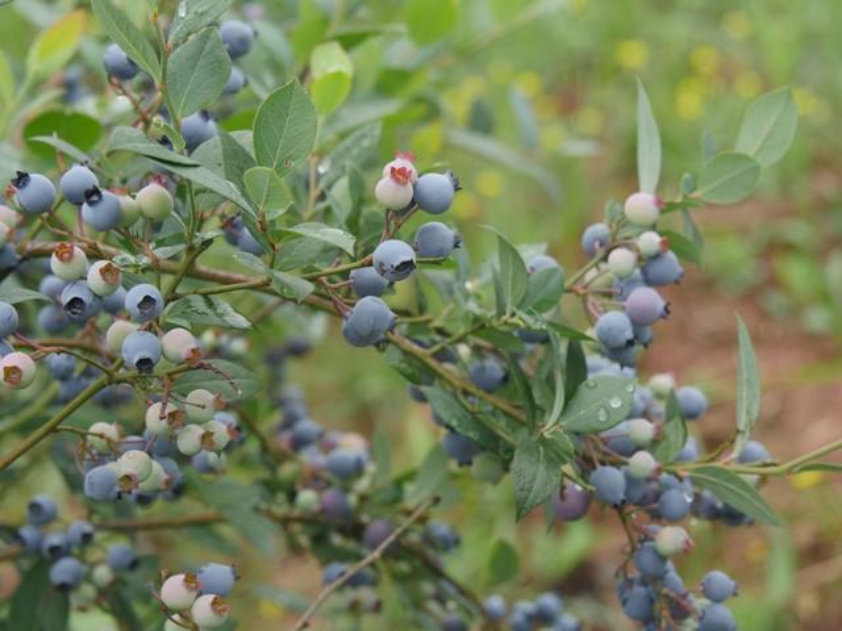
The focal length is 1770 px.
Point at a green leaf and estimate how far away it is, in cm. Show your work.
Pixel: (746, 385)
Edge pixels: (738, 316), (738, 452)
Span in the image = 452 - 316 = 136 px
Physical span ≈ 4.2 cm
Depth = focal length × physical span / span in the image = 1770 × 4.2 / 136 = 54.7 cm
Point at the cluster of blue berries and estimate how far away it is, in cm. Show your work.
Pixel: (73, 551)
Edge pixels: (26, 519), (115, 580)
Span in the image = √((115 - 26)² + (580 - 519)²) = 108 px
Physical span ≈ 3.6 cm
Depth = focal length × physical span / span in the image = 1770 × 3.6 / 108 = 59.0 cm
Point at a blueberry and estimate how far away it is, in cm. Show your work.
Pixel: (367, 322)
Edge pixels: (346, 339), (387, 305)
Span in the image = √((387 - 346)² + (339 - 305)²) = 53 px
Physical span ≈ 1.4 cm
Depth = focal length × physical span / span in the image = 1770 × 1.4 / 53 = 46.8 cm
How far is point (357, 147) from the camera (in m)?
0.582
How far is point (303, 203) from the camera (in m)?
0.573
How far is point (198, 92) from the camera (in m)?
0.474
